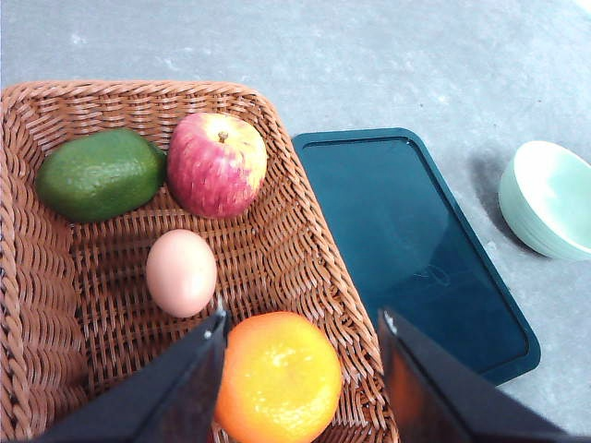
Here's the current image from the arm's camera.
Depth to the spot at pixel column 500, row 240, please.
0.442 metres
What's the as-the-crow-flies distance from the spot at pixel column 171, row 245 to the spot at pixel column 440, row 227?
0.266 metres
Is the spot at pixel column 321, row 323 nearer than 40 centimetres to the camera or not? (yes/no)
Yes
